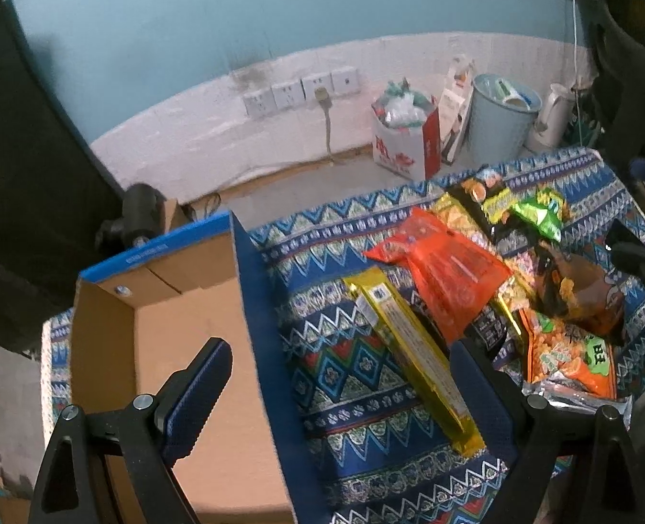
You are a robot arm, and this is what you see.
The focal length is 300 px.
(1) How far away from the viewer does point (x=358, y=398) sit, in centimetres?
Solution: approx. 25.7 cm
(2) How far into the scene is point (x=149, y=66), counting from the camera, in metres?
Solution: approx. 0.529 m
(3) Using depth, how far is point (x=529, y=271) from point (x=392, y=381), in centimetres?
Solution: approx. 19.7 cm
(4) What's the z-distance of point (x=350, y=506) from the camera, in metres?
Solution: approx. 0.207 m
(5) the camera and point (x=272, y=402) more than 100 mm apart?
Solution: yep
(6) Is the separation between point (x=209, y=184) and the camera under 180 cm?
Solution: yep
